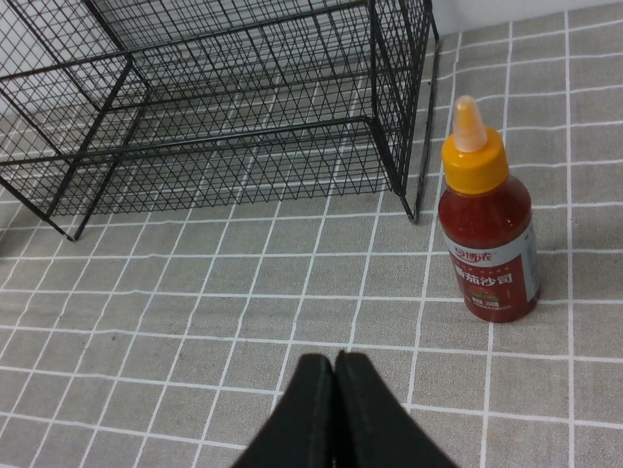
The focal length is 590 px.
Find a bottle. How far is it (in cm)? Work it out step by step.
Pixel: (484, 208)
Endpoints: (438, 214), (531, 203)
Apparent size = sqrt((531 - 438)**2 + (214 - 203)**2) = 94 px
Real size ~ 5.1 cm
Depth = focal length * real size / apparent size = 590 * 5.1 / 94 = 32.0 cm
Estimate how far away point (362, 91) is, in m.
0.594
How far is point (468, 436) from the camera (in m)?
0.364
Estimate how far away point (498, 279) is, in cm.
35.3
